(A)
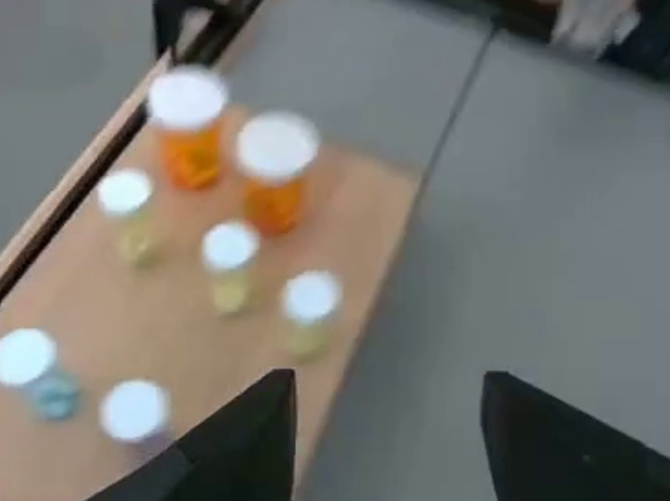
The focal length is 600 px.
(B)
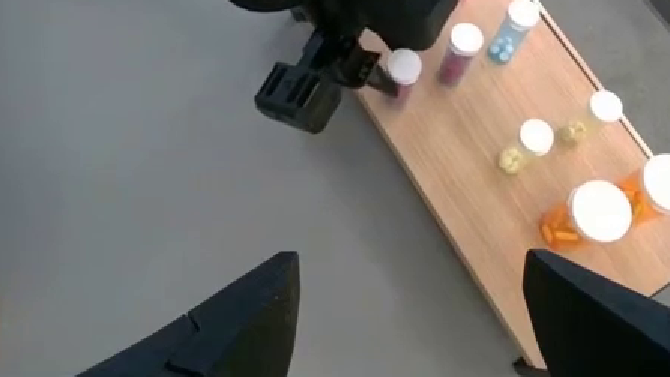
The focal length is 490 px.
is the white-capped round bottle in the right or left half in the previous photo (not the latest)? Left.
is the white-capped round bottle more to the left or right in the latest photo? Right.
